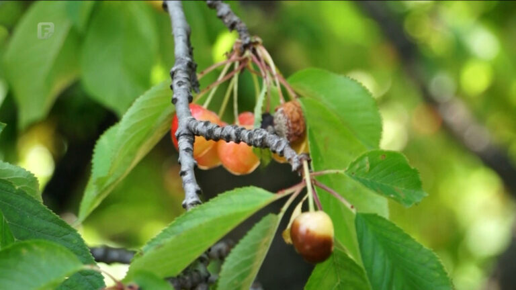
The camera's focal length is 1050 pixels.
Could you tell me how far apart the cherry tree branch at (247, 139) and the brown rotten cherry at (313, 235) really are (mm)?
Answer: Roughly 47 millimetres
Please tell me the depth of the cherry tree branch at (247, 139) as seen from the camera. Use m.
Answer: Roughly 0.35 metres
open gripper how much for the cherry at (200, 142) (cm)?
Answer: Roughly 2 centimetres
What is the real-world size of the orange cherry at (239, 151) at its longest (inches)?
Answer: Roughly 1 inch
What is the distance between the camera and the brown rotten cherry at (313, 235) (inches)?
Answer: Roughly 13 inches
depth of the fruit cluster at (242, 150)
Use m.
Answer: Roughly 0.40 metres
